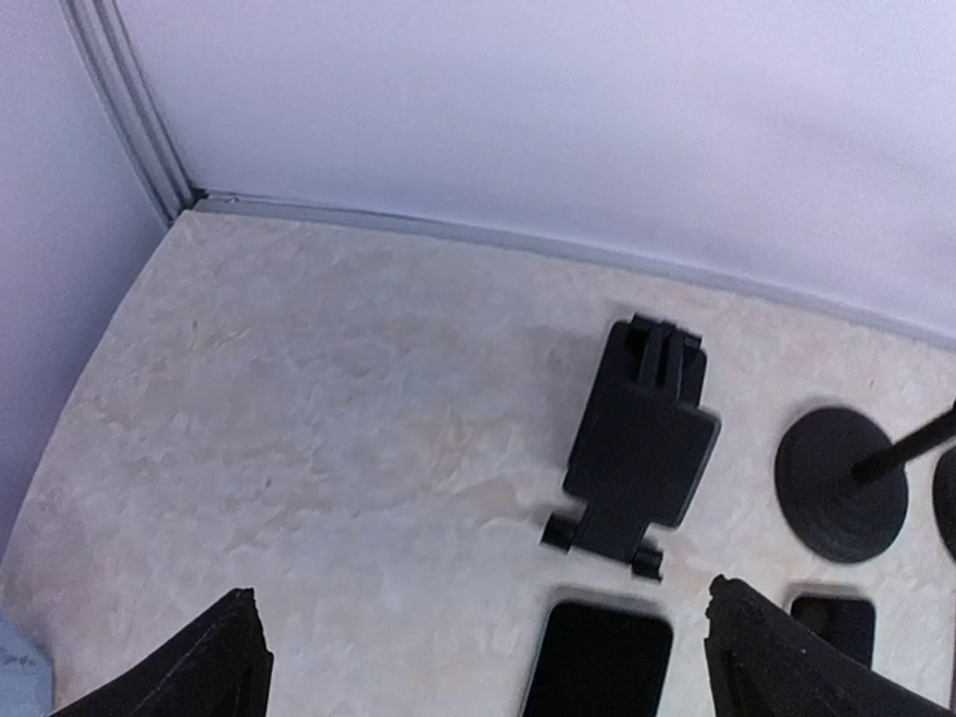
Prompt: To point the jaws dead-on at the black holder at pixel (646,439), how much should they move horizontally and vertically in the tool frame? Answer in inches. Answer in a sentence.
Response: The in-plane displacement from the gripper axis to the black holder at pixel (646,439) amounts to 3.3 inches to the right and 2.5 inches down.

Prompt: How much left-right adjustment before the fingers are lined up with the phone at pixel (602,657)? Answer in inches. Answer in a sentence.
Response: The left/right gap between the gripper fingers and the phone at pixel (602,657) measures 2.5 inches to the right.

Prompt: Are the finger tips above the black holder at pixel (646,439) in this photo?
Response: No.

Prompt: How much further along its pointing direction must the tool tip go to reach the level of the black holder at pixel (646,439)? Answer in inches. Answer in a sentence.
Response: The black holder at pixel (646,439) lies ahead of the gripper tips, along the gripper axis, by 6.0 inches.

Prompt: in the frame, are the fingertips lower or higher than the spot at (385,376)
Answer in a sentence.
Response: The fingertips are lower in the frame.

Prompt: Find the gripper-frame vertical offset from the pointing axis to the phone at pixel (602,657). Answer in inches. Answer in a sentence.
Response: The up/down offset of the phone at pixel (602,657) from the tool axis, in gripper coordinates, is 6.2 inches down.

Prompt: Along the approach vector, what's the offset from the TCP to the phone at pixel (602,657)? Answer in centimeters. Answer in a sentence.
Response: The forward distance from the fingertips along the approach axis to the phone at pixel (602,657) is 8.4 centimeters.

